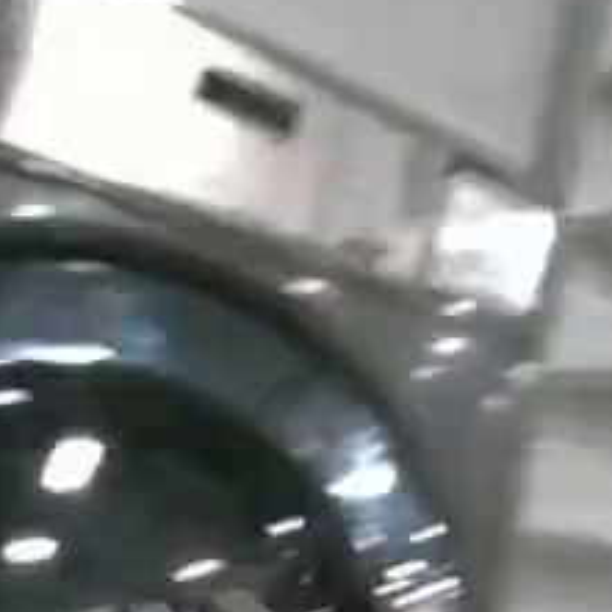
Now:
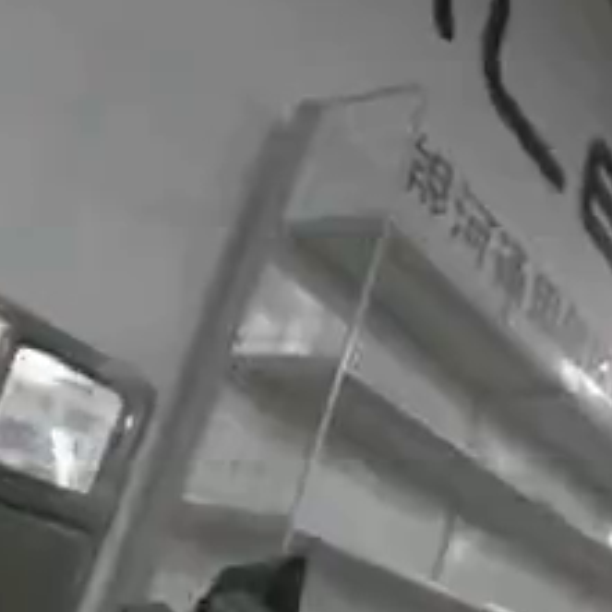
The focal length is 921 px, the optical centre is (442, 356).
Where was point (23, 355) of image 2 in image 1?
[463, 180]
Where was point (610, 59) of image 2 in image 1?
out of view
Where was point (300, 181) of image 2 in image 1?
[607, 28]
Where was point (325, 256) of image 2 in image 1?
out of view
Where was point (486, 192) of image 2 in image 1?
out of view
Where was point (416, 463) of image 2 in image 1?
out of view
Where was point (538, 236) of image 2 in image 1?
out of view
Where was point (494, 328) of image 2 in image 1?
out of view
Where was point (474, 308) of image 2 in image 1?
out of view
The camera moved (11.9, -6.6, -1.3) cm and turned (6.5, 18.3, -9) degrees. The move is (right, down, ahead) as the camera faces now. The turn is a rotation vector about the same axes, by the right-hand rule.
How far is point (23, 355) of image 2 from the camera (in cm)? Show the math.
In image 1: (463, 180)
Lens distortion: small
Without the rotation = (463, 180) rotated by (-6.5, -18.3, 9) degrees = (184, 264)
Disparity in x = 184 - 23 = 161 px
Pixels from centre = 184 - 442 = -258 px
Depth = (focal length * move right - pixels from centre * move ahead) / disparity = (921 * 11.9 - (-258) * (-1.3)) / 161 = (10959.9 - 335.4) / 161 = 10624.5 / 161 = 66.0 cm
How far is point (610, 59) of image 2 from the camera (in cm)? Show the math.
In image 1: out of view, so can't triangulate
Estimated depth: about 370.6 cm
